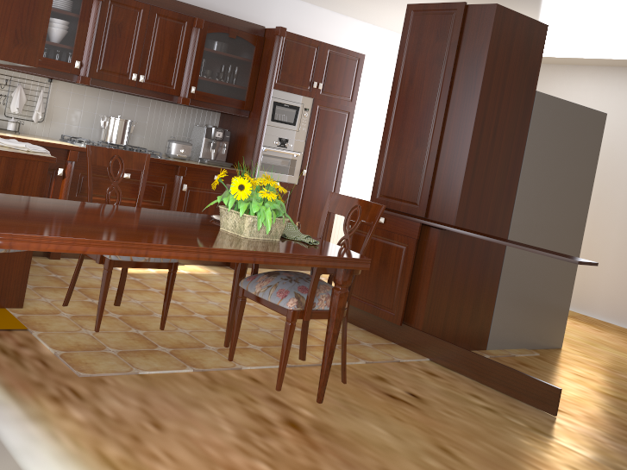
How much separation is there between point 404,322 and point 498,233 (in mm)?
868

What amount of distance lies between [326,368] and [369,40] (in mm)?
5382

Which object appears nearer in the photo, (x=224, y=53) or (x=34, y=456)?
(x=34, y=456)

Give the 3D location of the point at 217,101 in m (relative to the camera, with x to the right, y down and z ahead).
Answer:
(-0.78, -1.08, 6.08)

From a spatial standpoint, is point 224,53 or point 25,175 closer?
point 25,175

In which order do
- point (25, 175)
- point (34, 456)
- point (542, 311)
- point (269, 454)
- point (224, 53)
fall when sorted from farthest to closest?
point (224, 53)
point (542, 311)
point (25, 175)
point (269, 454)
point (34, 456)

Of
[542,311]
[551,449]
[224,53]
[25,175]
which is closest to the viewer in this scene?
[551,449]

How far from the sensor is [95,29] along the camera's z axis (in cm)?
526

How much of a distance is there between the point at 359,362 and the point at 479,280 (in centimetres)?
117

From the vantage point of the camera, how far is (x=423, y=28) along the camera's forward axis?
16.5 ft

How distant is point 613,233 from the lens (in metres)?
7.57

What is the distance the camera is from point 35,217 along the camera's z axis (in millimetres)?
2256

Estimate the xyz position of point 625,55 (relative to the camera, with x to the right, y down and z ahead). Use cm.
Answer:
(282, -162, 694)

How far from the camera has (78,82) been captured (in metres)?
5.26

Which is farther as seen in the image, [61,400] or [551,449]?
[551,449]

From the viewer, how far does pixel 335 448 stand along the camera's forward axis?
307cm

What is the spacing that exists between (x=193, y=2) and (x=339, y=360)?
3.50 m

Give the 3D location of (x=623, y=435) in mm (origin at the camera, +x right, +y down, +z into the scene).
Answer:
(1530, 982, 4018)

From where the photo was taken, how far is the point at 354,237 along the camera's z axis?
17.0 feet

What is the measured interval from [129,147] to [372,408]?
3453mm

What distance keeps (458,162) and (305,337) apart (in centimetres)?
192

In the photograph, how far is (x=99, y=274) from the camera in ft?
16.8

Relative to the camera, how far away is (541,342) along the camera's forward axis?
567cm
